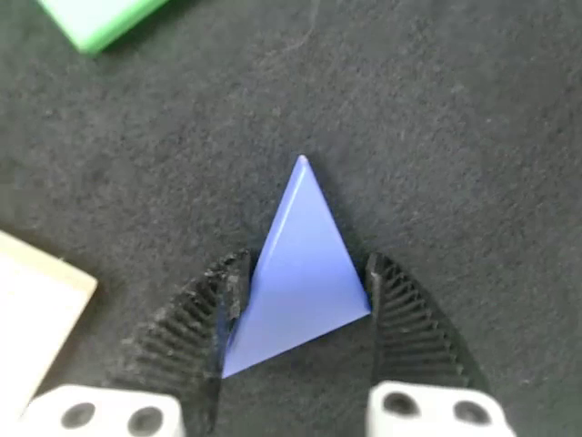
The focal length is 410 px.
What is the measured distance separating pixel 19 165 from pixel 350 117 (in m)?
0.084

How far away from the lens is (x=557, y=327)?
0.138m

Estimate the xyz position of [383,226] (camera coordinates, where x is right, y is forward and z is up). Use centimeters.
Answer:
(2.8, 11.9, -0.4)

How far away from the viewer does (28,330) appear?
0.117 metres

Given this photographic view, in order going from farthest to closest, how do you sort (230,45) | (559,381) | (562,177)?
(559,381) > (562,177) > (230,45)

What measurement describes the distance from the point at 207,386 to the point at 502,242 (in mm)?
94

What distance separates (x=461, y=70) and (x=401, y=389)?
0.079 metres

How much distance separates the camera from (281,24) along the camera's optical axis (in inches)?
3.90

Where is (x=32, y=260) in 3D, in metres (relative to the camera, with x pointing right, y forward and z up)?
(-0.068, 0.111, -0.013)

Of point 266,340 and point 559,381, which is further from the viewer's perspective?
point 559,381

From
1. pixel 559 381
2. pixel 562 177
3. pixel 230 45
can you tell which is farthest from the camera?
pixel 559 381

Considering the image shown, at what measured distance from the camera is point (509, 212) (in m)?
0.122

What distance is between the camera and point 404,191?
0.381ft

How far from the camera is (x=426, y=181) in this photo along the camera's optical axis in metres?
0.116

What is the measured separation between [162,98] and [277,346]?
0.073 metres

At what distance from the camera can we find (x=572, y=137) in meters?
0.116

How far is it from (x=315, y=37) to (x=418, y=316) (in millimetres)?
72

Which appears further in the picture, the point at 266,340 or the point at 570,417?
the point at 570,417

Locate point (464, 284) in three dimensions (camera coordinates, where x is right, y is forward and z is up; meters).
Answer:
(0.055, 0.128, -0.022)

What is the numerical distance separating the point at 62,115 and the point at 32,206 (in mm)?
25

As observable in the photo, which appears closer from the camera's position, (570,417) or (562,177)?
(562,177)

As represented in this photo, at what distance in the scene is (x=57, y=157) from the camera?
4.09 inches

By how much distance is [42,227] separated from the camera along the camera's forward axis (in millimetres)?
109
